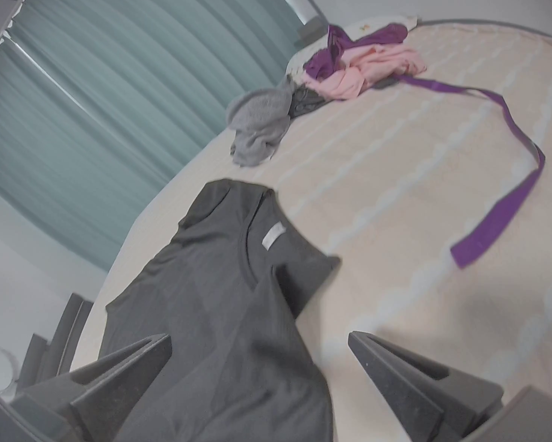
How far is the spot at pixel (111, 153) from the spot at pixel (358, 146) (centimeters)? approx 188.7 cm
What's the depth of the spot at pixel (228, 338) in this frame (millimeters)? The depth is 167 mm.
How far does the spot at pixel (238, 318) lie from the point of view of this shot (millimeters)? Maybe 177 mm.
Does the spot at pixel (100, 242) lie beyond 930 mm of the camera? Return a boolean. true
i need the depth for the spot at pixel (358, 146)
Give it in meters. About 0.247 m from the camera.
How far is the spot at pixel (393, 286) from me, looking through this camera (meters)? It's 0.123 m away.
